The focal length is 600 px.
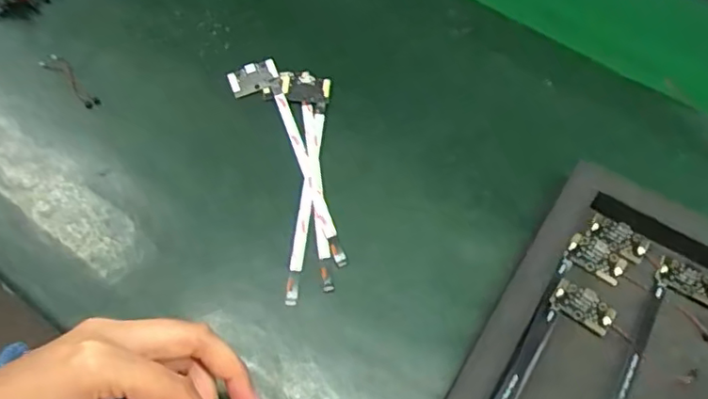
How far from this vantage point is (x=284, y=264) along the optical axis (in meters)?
0.390

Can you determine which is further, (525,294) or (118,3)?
(118,3)

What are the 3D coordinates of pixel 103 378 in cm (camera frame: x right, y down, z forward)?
(-10.7, 7.7, 25.7)

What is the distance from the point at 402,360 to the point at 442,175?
5.48 inches

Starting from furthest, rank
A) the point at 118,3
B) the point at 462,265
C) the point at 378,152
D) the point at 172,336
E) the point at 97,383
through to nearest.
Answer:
1. the point at 118,3
2. the point at 378,152
3. the point at 462,265
4. the point at 172,336
5. the point at 97,383

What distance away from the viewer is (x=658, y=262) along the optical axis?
14.98 inches

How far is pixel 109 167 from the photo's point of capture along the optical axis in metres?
0.435

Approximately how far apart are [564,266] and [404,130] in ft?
0.500

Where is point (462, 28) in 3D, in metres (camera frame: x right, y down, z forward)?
(0.090, -0.141, 0.495)

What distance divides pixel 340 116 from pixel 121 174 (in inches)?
6.45

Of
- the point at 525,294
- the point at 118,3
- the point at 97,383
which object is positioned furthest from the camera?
the point at 118,3

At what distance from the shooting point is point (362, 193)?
0.421 metres

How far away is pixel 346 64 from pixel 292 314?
201 millimetres

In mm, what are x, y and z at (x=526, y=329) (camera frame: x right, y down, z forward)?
(100, 76, 349)

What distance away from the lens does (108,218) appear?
0.416m

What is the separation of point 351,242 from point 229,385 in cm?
14.0

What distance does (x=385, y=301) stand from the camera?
38.6cm

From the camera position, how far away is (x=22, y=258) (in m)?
0.392

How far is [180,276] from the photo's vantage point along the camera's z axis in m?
0.392

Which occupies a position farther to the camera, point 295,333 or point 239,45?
point 239,45

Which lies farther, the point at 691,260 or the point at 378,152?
the point at 378,152

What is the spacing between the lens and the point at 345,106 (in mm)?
456

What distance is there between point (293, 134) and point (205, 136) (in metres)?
0.066
